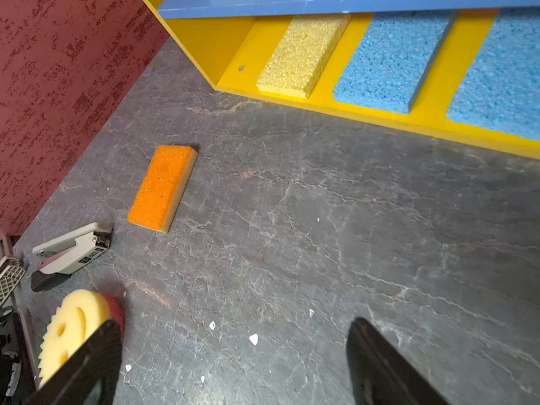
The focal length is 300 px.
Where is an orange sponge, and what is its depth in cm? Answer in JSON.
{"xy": [159, 194], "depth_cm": 40.6}
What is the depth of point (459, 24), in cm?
29.3
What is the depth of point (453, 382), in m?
0.20
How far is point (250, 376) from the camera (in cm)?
26.5
